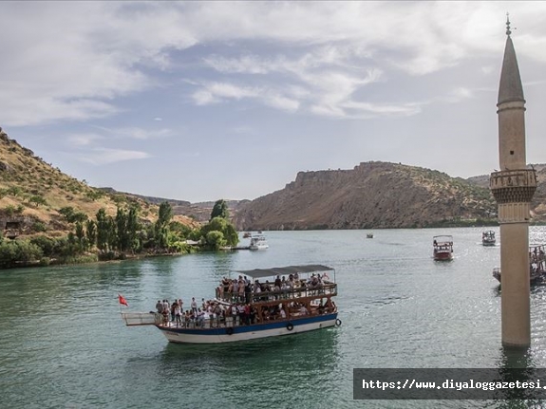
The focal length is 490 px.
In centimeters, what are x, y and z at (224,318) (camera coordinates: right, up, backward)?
(-362, -849, -3663)

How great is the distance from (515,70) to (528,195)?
292 inches

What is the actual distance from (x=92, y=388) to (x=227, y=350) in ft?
32.9

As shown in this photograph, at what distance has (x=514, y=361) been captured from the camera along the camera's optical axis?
3029cm

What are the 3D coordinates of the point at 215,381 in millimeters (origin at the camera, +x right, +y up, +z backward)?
(-3426, -10472, -28989)

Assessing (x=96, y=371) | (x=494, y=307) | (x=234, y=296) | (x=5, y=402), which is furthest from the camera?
(x=494, y=307)

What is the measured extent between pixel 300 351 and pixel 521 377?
13923 mm

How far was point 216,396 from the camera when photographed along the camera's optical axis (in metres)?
26.8

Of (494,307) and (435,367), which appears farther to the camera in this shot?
(494,307)

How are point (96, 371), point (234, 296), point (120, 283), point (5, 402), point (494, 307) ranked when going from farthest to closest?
1. point (120, 283)
2. point (494, 307)
3. point (234, 296)
4. point (96, 371)
5. point (5, 402)

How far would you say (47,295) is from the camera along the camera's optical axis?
6163 centimetres

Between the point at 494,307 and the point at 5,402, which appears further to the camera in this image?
the point at 494,307

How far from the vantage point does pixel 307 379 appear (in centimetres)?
2958

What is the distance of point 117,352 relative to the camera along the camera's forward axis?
35.5m

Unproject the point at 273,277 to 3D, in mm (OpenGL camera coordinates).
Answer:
(100, -10471, -70689)

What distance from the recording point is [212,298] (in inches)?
2249

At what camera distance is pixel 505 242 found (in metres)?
29.4

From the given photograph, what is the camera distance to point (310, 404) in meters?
25.7

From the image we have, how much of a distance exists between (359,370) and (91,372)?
17022 mm

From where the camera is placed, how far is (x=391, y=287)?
64.4 m

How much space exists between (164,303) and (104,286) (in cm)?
3453

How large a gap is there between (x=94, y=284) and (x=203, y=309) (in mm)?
39390

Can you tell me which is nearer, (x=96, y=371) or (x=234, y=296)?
(x=96, y=371)
